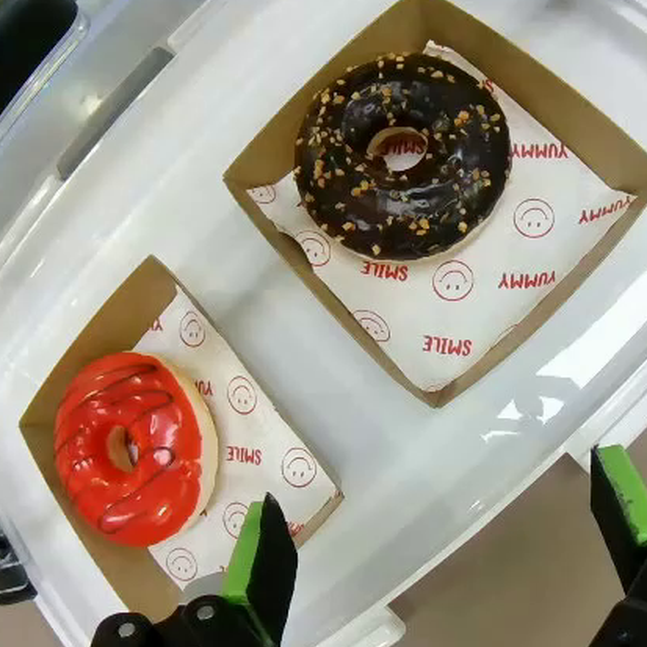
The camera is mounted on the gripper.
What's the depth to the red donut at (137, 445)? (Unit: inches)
9 in
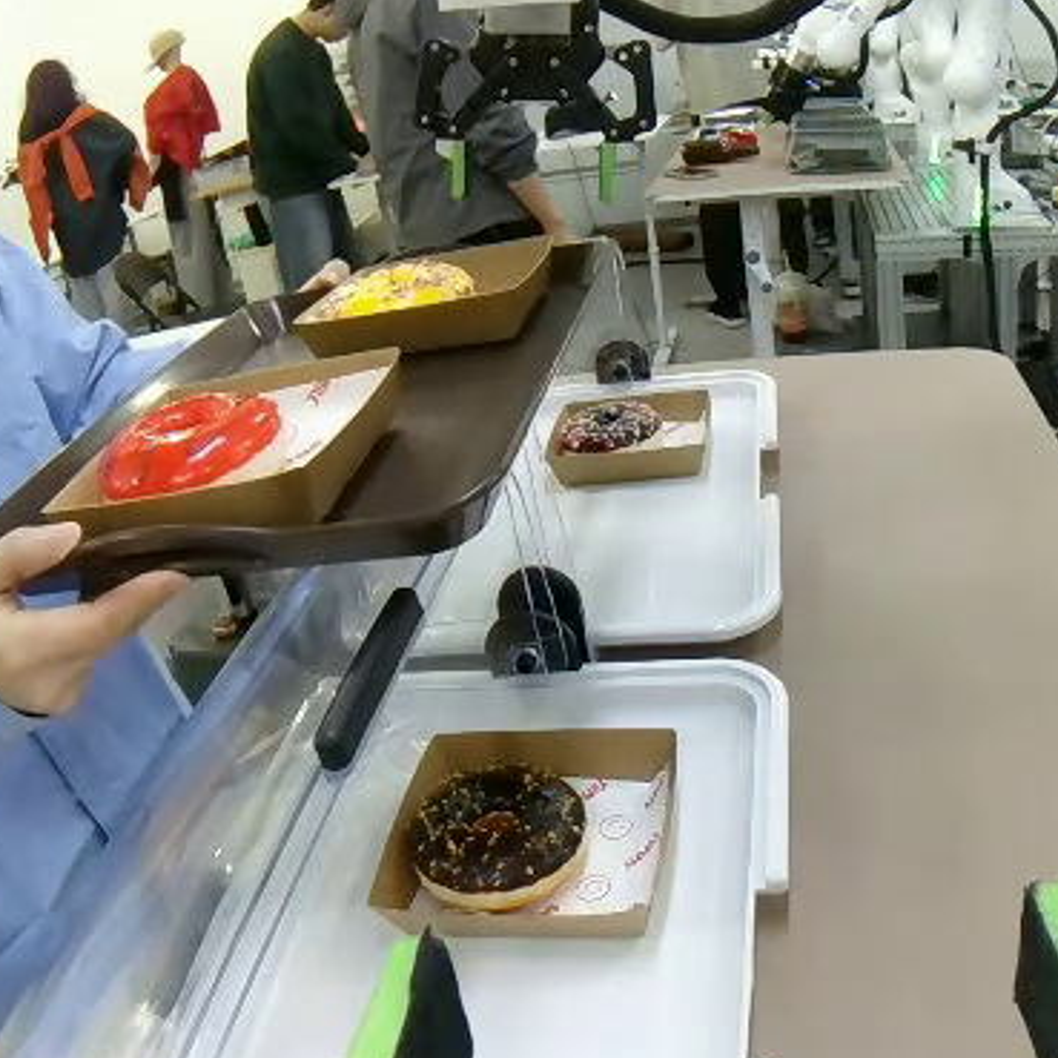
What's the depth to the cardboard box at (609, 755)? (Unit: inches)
22 in
